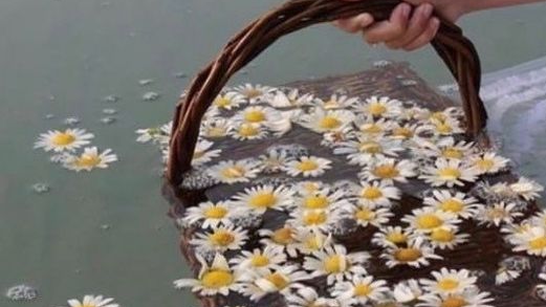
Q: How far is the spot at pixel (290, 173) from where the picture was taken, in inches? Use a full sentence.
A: Seen from the camera, the spot at pixel (290, 173) lies at a depth of 77.7 in.
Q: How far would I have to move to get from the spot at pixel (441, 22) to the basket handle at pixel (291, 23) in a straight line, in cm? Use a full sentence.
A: The actual distance between the spot at pixel (441, 22) and the basket handle at pixel (291, 23) is close to 16.3 cm.
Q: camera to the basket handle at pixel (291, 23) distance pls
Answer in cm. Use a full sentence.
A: Looking through the camera, the basket handle at pixel (291, 23) is about 188.5 cm away.
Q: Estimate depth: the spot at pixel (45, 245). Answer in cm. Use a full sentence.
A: From where the picture was taken, the spot at pixel (45, 245) is about 189.3 cm away.
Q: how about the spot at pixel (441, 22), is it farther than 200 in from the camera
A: No.
